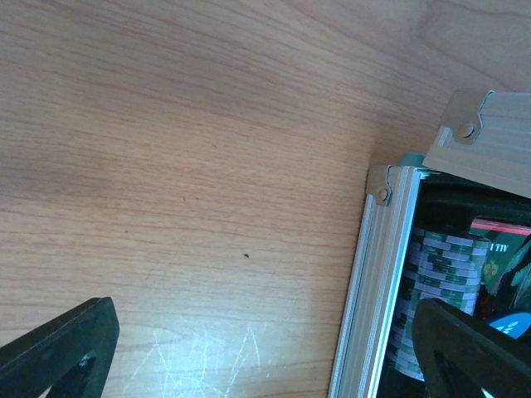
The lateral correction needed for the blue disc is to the right.
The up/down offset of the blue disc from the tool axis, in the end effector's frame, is 74 millimeters down.
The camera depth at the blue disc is 189 millimeters.
